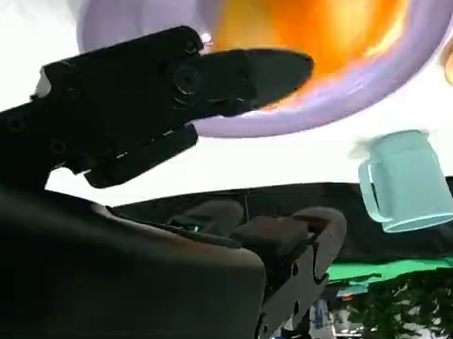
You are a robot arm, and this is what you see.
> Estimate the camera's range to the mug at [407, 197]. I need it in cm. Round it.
38 centimeters
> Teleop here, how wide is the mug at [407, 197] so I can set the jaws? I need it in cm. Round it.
9 centimeters
